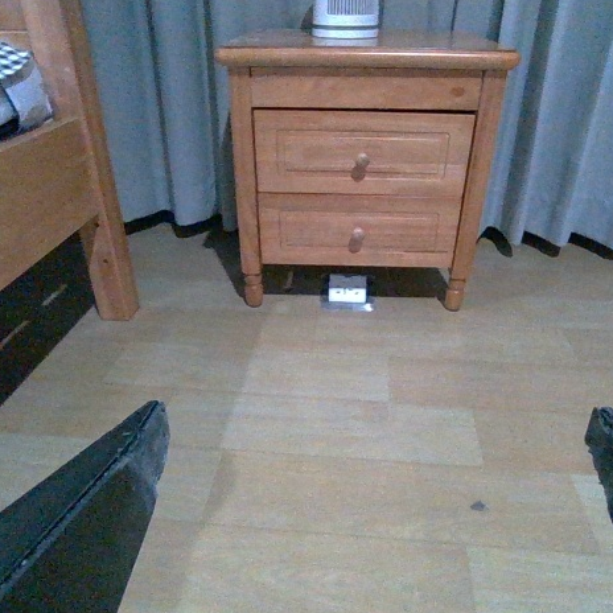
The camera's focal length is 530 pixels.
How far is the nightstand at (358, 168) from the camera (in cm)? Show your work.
Actual size ≈ 43.7 cm
Edge pixels: (236, 166), (488, 171)
Size in the image = √((488 − 236)² + (171 − 166)²) = 252 px
Distance from the camera = focal length × actual size / size in the image = 530 × 43.7 / 252 = 91.9 cm
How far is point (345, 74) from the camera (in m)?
0.841
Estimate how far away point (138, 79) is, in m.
1.157
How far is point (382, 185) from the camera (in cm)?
93.9
